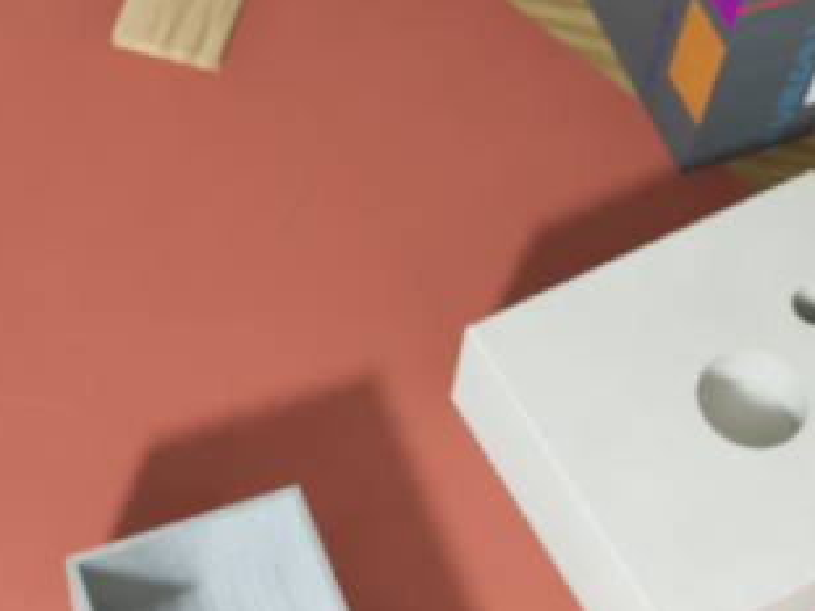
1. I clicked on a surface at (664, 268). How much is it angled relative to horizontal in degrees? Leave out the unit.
0
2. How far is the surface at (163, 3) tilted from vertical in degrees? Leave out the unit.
90
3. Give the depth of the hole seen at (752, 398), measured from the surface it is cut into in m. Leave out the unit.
0.014
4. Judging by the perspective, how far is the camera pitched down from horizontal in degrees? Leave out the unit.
60
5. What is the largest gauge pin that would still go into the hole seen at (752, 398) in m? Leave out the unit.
0.025
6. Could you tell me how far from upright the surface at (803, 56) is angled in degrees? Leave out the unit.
0
